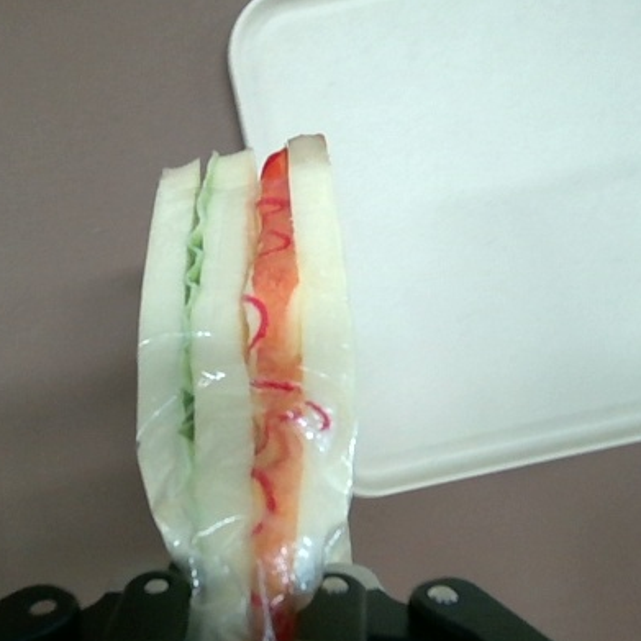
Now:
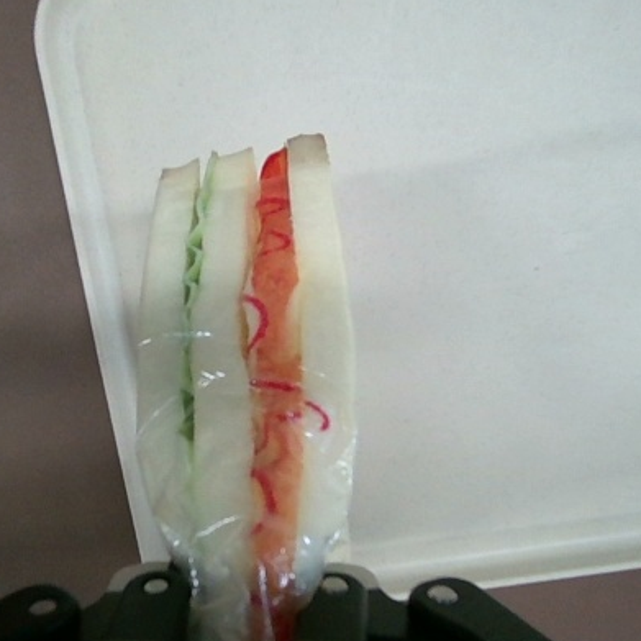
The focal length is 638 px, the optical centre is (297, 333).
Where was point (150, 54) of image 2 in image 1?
[309, 64]
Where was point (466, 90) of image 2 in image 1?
[536, 78]
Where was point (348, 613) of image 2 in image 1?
on the gripper
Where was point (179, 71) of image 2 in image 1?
[330, 74]
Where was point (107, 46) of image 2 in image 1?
[278, 59]
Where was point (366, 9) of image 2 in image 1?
[462, 24]
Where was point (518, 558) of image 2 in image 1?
[594, 429]
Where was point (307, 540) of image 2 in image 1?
moved
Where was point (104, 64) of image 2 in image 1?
[276, 72]
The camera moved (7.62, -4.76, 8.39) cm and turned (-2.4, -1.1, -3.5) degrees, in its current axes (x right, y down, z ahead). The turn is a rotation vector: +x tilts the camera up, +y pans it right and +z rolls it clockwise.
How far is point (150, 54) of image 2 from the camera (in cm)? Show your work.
Same point in image 1: (309, 64)
Lens distortion: small
Corrected for the turn = (309, 64) rotated by (2.4, 1.1, 3.5) degrees = (339, 33)
Shift in x = 339 - 150 = 189 px
Pixels from centre = 339 - 297 = 42 px
Depth = (focal length * move right - pixels from centre * move ahead) / shift = (638 * 7.62 - 42 * 8.39) / 189 = (4861.56 - 352.38) / 189 = 4509.18 / 189 = 23.9 cm
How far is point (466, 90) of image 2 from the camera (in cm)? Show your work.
Same point in image 1: (536, 78)
Lens distortion: small
Corrected for the turn = (536, 78) rotated by (2.4, 1.1, 3.5) degrees = (571, 60)
Shift in x = 571 - 466 = 105 px
Pixels from centre = 571 - 297 = 274 px
Depth = (focal length * move right - pixels from centre * move ahead) / shift = (638 * 7.62 - 274 * 8.39) / 105 = (4861.56 - 2298.86) / 105 = 2562.7 / 105 = 24.4 cm
